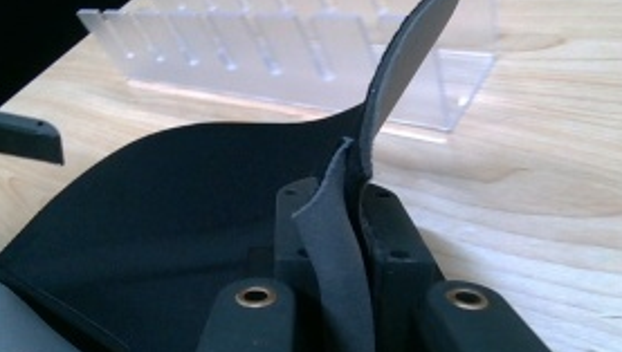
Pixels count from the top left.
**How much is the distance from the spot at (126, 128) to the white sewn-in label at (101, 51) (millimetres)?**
No white sewn-in label in view

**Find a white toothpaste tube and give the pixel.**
Not found

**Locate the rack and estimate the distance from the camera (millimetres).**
(302, 36), 265 millimetres

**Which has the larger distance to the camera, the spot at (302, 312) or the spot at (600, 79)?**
The spot at (600, 79)

